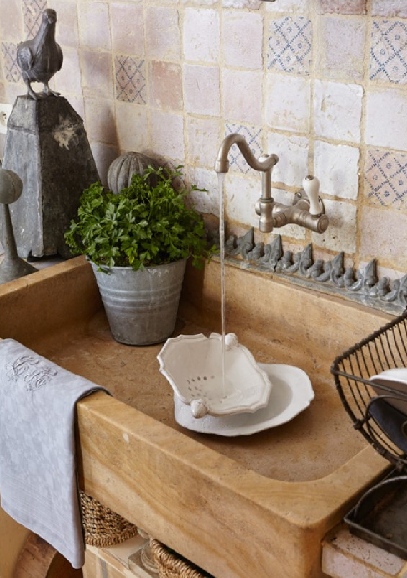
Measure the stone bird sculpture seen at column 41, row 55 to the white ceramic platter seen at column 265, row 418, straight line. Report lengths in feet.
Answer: About 2.7 ft apart.
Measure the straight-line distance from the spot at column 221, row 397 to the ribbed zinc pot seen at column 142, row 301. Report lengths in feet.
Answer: Straight line: 0.9 ft.
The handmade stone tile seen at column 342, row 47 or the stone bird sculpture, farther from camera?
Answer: The stone bird sculpture lies farther out.
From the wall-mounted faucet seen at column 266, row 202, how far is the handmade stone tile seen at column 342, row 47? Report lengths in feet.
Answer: Around 0.9 ft, point to point.
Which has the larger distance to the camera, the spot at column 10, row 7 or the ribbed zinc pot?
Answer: Probably the spot at column 10, row 7.
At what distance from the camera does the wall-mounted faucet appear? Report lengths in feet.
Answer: Somewhere near 6.6 ft.
